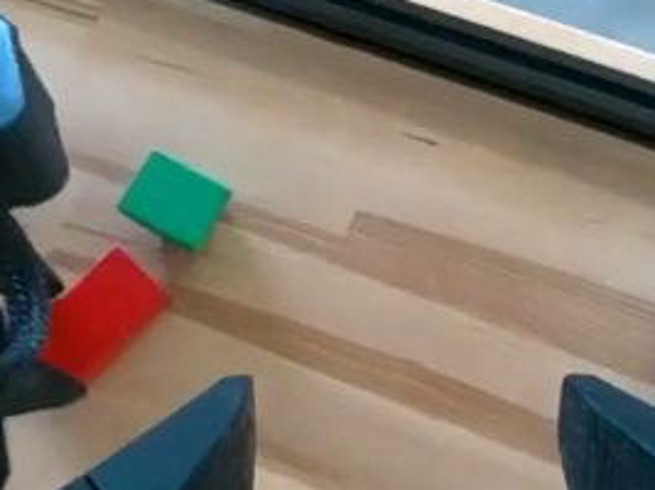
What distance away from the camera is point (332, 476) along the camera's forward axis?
317mm

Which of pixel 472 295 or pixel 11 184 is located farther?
pixel 472 295

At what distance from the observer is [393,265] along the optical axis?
1.115 feet

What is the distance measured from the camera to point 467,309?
0.333m

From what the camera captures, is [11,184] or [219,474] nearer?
[219,474]

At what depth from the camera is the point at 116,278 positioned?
1.077 ft

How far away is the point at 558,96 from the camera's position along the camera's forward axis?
0.346 m

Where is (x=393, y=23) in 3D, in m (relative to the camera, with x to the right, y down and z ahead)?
(0.030, -0.101, 0.364)

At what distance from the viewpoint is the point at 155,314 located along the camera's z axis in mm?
338

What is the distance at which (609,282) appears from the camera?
1.094 feet

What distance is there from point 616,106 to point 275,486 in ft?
0.708

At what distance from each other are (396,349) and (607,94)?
0.145 meters

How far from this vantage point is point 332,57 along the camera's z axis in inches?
14.51

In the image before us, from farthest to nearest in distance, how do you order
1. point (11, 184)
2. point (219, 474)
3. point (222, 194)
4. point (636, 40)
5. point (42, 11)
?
point (636, 40) > point (42, 11) > point (222, 194) > point (11, 184) > point (219, 474)

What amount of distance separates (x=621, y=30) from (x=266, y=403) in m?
1.203

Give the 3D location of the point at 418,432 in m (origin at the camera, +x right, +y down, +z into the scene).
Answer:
(0.037, 0.076, 0.320)

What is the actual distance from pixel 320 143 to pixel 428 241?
0.066 m

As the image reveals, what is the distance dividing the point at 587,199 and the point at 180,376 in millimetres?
190

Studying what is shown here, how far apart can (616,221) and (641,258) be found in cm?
1.9

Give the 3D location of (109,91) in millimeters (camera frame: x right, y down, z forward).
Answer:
(-100, -70, 369)

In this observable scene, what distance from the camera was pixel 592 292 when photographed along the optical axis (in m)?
0.332

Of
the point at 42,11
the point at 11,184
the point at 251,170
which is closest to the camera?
the point at 11,184

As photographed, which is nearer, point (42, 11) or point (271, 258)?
point (271, 258)
